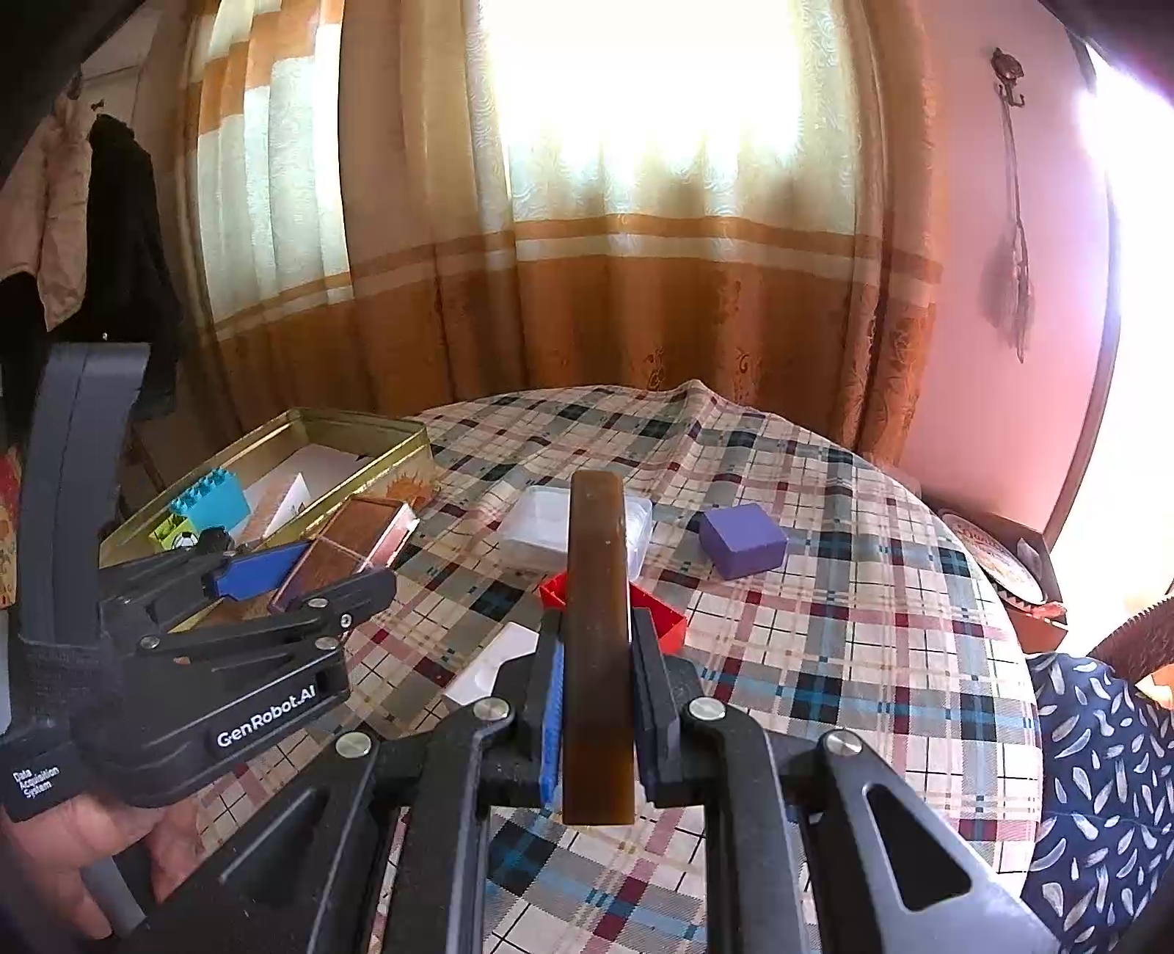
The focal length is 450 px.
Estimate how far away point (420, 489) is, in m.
0.30
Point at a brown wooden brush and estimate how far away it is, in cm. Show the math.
Position in the image: (596, 677)
Edges: (564, 647), (629, 647)
Apparent size = 629 − 564 = 65 px
Physical size ≈ 1.5 cm
Depth = focal length × physical size / apparent size = 450 × 1.5 / 65 = 10.4 cm
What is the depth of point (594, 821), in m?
0.08
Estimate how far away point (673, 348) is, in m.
0.66
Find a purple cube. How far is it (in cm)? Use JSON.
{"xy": [743, 541], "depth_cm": 22.9}
